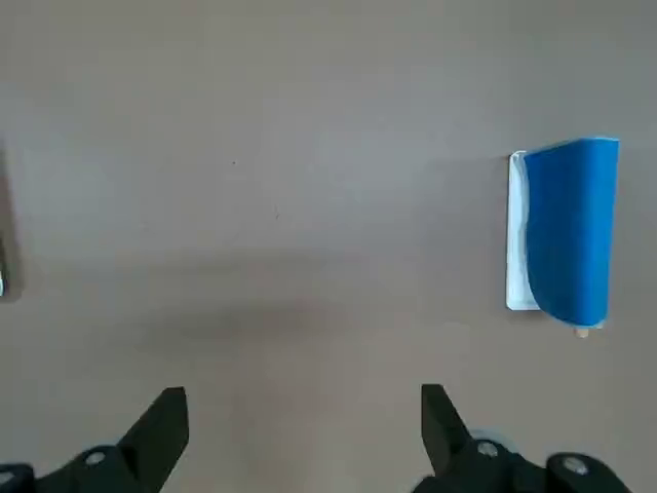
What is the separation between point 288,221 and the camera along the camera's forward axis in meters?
0.593

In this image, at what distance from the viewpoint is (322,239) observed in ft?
1.956

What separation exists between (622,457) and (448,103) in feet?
2.065

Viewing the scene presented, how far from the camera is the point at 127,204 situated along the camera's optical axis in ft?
1.933

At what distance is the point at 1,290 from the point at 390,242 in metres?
0.590

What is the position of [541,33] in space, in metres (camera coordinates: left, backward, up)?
(-0.303, -0.564, 0.308)

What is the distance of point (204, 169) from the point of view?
584 millimetres

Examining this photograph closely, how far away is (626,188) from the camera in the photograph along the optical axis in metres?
0.589

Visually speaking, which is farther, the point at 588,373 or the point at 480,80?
the point at 588,373

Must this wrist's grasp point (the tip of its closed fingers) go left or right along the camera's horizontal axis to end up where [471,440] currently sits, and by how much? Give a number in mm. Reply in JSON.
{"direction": "right", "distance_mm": 45}

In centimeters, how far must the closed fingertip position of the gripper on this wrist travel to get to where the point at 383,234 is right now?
45.5

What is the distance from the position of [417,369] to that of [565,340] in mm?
235

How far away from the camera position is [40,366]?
24.27 inches

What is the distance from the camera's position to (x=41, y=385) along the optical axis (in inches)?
24.41

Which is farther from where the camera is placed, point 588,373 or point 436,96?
point 588,373

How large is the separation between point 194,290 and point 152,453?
20.06 inches

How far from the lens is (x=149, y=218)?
1.940 ft

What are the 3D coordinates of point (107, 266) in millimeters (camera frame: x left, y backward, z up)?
(338, -599, -28)

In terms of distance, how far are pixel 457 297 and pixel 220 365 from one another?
38.1 centimetres

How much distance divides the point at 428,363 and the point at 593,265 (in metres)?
0.270

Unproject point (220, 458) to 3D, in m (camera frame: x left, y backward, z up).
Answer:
(0.177, -0.635, -0.339)

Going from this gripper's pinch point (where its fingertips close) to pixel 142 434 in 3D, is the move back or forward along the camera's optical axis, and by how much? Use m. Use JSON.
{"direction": "back", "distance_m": 0.042}

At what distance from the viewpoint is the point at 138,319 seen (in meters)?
0.609

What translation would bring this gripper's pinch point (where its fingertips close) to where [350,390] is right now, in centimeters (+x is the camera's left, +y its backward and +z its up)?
(-4.1, -46.8, -16.9)
